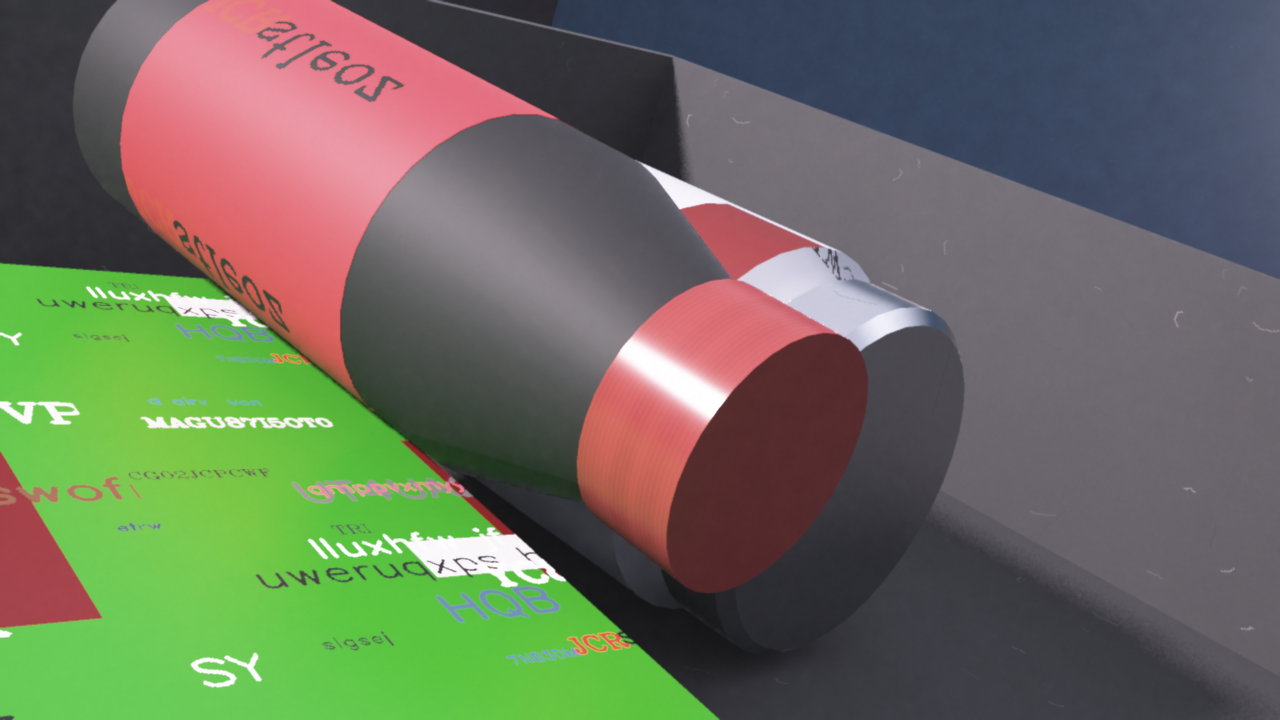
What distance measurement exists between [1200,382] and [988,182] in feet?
0.213

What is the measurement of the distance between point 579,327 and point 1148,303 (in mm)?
186

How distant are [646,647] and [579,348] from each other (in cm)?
8.0

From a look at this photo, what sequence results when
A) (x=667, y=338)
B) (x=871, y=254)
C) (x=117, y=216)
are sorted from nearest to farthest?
(x=667, y=338)
(x=117, y=216)
(x=871, y=254)

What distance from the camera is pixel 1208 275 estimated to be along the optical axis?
273 mm

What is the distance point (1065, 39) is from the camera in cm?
353.2

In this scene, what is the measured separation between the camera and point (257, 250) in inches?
6.28

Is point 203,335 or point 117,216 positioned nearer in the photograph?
point 203,335

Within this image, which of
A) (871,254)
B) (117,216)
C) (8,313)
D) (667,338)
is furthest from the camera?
(871,254)

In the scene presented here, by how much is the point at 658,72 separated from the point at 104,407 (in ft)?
0.802

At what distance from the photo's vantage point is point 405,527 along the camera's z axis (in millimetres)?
136

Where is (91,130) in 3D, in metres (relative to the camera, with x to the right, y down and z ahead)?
(-0.076, -0.032, 0.186)

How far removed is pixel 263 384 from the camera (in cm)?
16.1

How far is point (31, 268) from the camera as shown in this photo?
0.175 m

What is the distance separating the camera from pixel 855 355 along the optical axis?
13.8 centimetres

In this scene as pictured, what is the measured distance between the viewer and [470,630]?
4.76 inches

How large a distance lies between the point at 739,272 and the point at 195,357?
2.95 inches

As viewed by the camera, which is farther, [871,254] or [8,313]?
[871,254]

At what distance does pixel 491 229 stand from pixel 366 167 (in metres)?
0.020

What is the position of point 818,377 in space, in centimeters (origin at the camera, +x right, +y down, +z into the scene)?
(1.8, 0.2, 13.4)

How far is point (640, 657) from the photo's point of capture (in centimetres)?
12.5

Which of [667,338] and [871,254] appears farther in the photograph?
[871,254]

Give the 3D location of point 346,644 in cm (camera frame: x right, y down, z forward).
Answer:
(-2.5, 2.4, 11.3)
